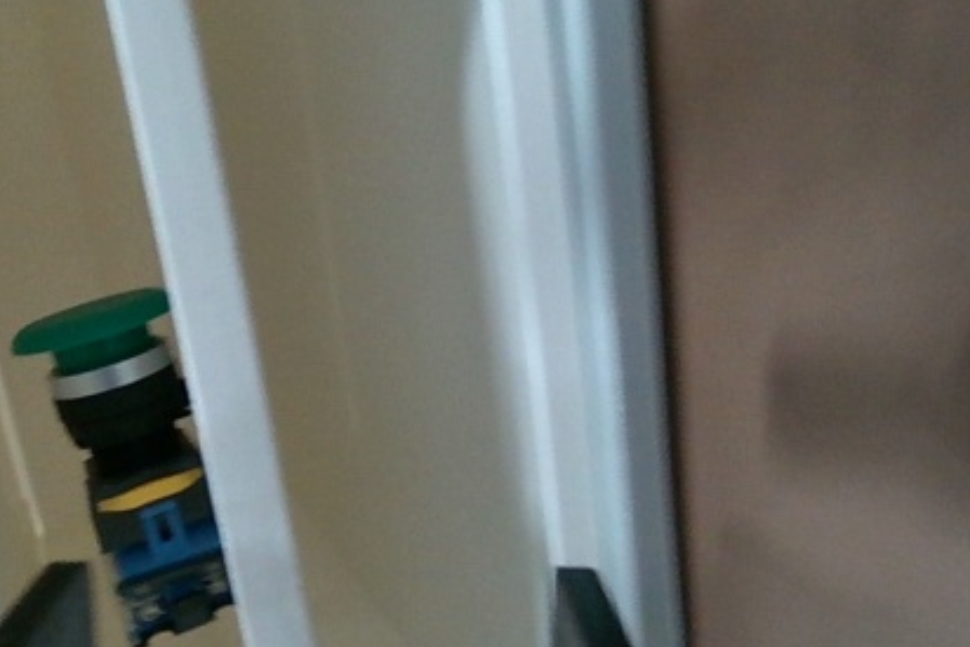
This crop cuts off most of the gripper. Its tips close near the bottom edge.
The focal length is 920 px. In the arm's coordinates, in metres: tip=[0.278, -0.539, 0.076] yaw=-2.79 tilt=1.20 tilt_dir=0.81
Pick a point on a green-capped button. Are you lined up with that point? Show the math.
Green-capped button: at (121, 459)
Going straight down, the gripper lands at: (628, 516)
Error right in the image ≈ -0.068 m
Error up in the image ≈ -0.005 m (measured parallel to the ground, though from here the point appears above the landing spot)
Image right, in the arm's axes = (cos(yaw), sin(yaw)) = (cos(-2.79), sin(-2.79)) = (-0.939, -0.344)
Image up, in the arm's axes = (-sin(yaw), cos(yaw)) = (0.344, -0.939)
Move = error right * image right + error up * image up = -0.068 * (-0.939, -0.344) + (-0.005) * (0.344, -0.939) = (0.062, 0.028) m
Goal = tip + move = (0.278, -0.539) + (0.062, 0.028) = (0.340, -0.511) m
Length of the move = sqrt(0.062^2 + 0.028^2) = 0.068 m
Lined up (within 0.02 m)? 0.068 >= 0.02, so no
